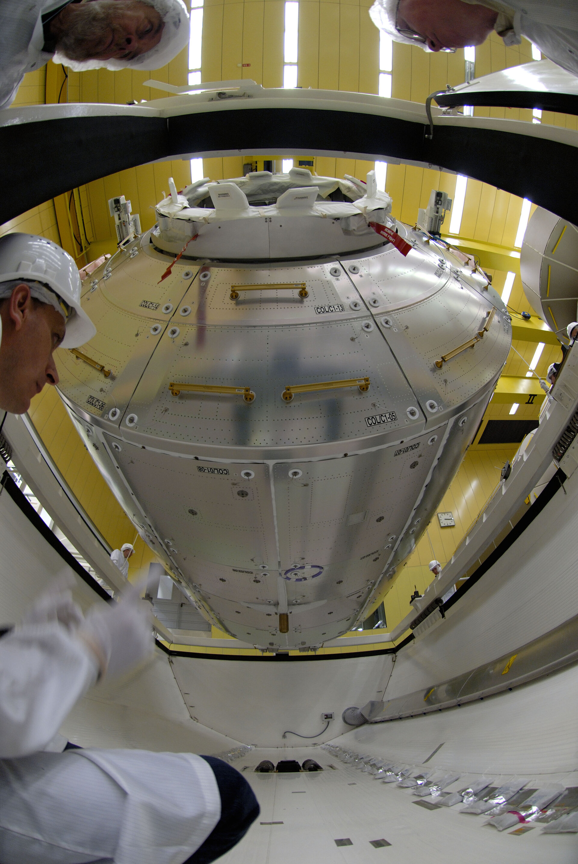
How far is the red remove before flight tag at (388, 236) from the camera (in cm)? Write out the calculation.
Edges: (370, 221), (408, 252)
Actual size ≈ 36.3 cm
Size in the image = √((408 − 370)² + (252 − 221)²) = 49 px
Focal length ≈ 480 px
Distance = focal length × actual size ÷ size in the image = 480 × 36.3 ÷ 49 = 355.6 cm
